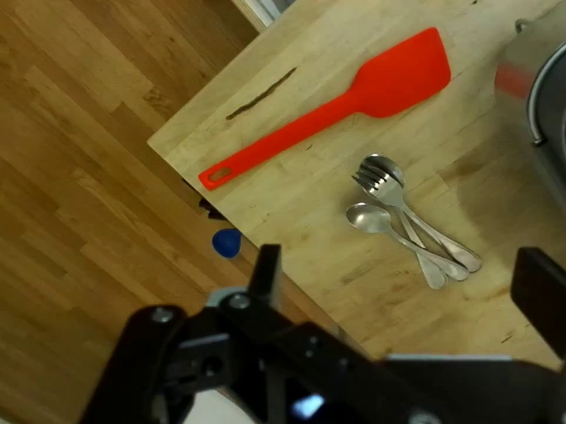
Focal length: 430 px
Roughly how far is the fork at pixel x=387, y=189 from the silver spoon at pixel x=369, y=218 in the actual scene? about 3 centimetres
Give an estimate of the distance between the red spatula at pixel x=398, y=77 and point x=561, y=101. about 16 centimetres
What's the depth to the red spatula at pixel x=398, y=77? about 38 centimetres
What is the depth value of the fork at pixel x=387, y=189? about 43 centimetres
What's the range from the camera to point x=13, y=248? about 168 centimetres
Compute the depth of point x=378, y=298 in camera coordinates. about 50 centimetres
In this picture, how far from the camera is the silver spoon at pixel x=369, y=218? about 44 centimetres
